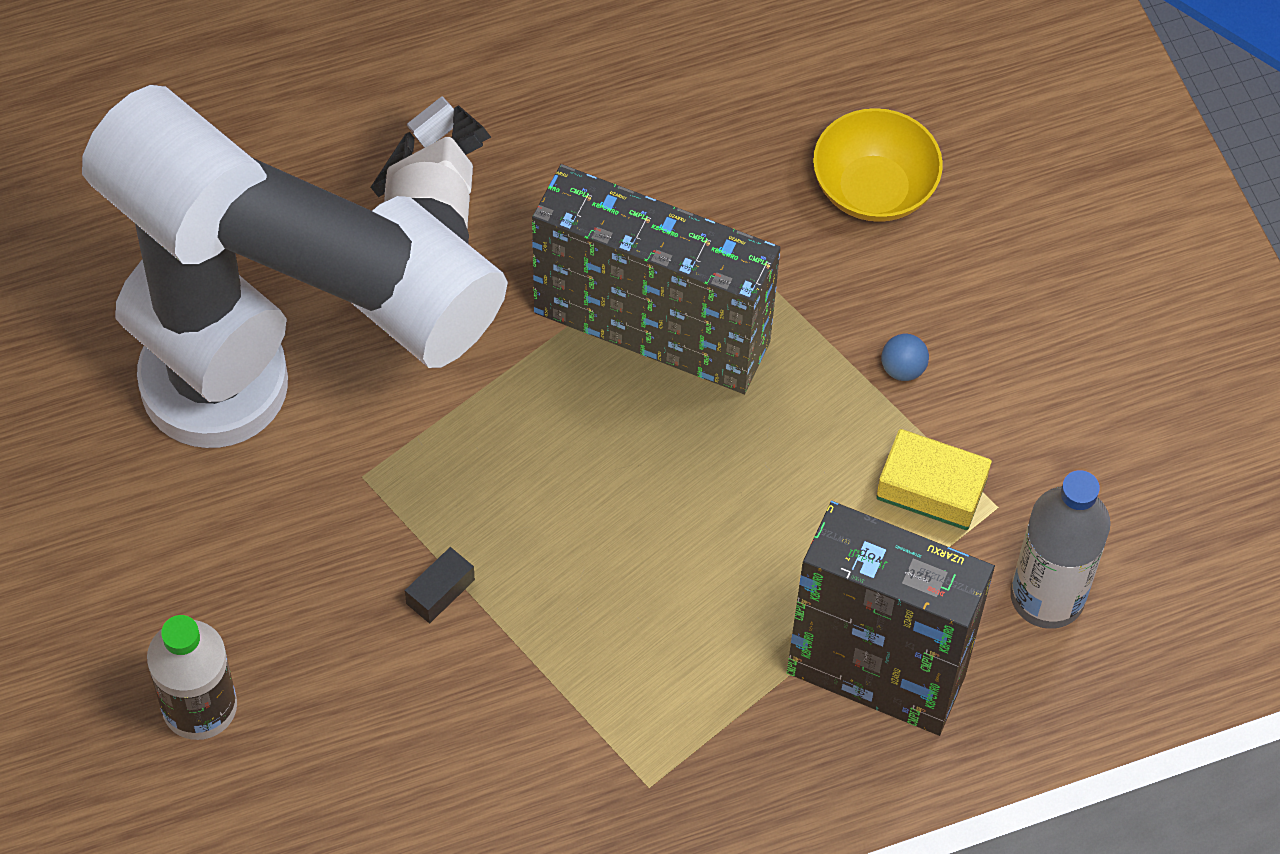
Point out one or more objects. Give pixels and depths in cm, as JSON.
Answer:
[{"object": "bowl", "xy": [877, 164], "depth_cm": 293.6}, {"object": "bottle", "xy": [192, 678], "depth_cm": 255.4}]

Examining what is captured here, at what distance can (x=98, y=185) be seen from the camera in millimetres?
2505

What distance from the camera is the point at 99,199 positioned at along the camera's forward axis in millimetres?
2907

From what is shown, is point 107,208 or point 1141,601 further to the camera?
point 107,208

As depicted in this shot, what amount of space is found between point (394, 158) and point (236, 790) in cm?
58.7

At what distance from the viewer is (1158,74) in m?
2.996

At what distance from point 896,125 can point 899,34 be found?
0.130m

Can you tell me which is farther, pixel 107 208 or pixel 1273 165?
pixel 1273 165

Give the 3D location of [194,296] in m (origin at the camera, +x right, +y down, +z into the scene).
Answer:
(-0.372, -0.109, 2.606)

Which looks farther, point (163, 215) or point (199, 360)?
point (199, 360)

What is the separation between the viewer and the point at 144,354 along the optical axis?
2788 millimetres

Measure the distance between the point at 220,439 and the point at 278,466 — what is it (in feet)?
0.185

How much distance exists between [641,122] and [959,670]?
67.6 centimetres

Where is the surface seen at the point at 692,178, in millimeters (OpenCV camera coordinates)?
(49, -233, 2929)

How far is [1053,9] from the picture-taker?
9.941ft

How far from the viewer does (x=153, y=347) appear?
2690 millimetres

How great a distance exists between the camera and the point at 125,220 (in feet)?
9.501

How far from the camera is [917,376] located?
2809 mm
